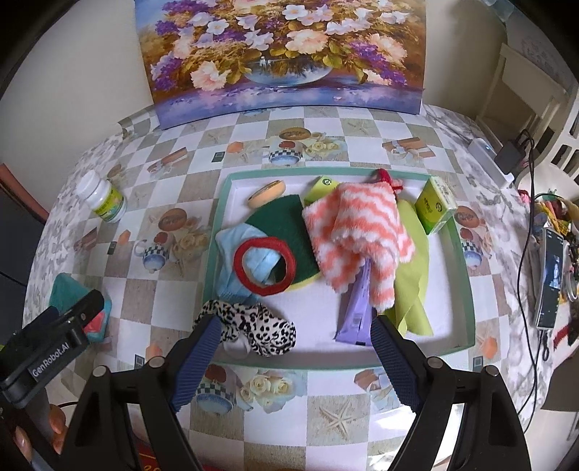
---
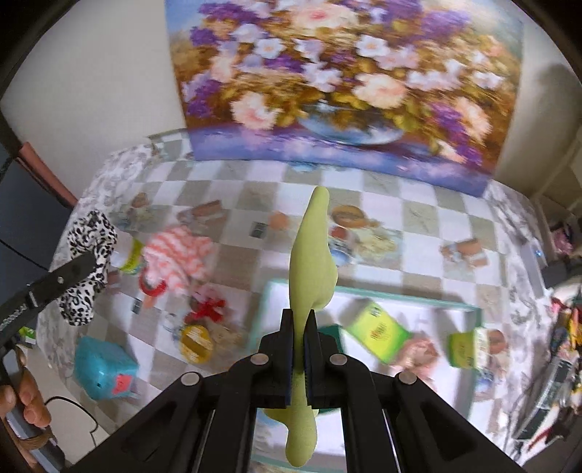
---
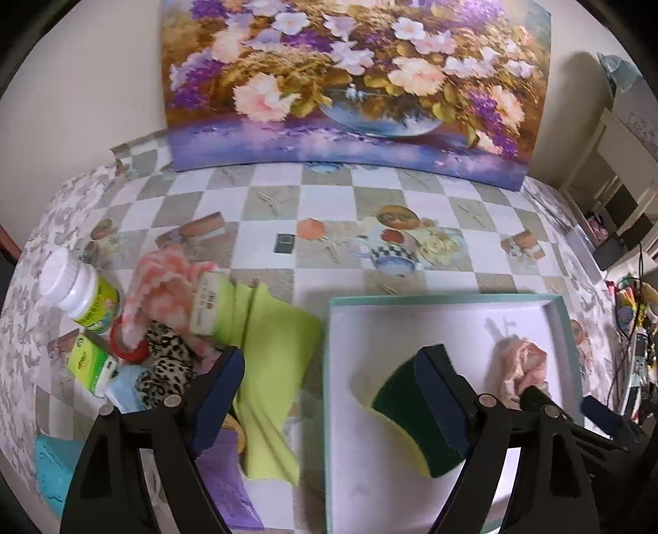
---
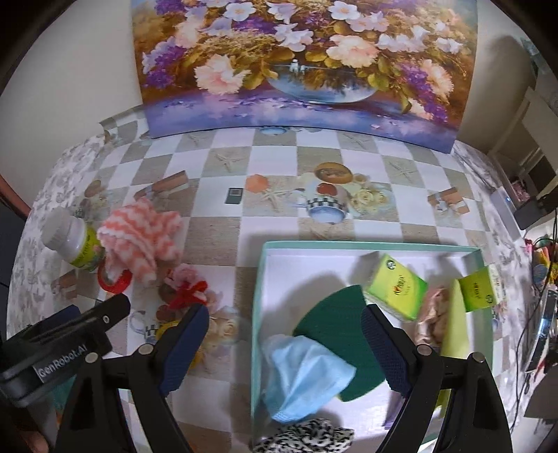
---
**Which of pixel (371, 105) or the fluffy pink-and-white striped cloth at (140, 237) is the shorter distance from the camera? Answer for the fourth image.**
The fluffy pink-and-white striped cloth at (140, 237).

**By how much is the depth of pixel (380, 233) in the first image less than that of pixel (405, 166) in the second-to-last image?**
7.3 inches.

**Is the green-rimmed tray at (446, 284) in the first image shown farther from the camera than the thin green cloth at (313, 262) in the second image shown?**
Yes.

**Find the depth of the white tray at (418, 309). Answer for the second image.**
10.2 inches.

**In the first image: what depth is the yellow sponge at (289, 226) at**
9.3 inches.

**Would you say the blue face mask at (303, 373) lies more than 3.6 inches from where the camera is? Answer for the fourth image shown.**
Yes.

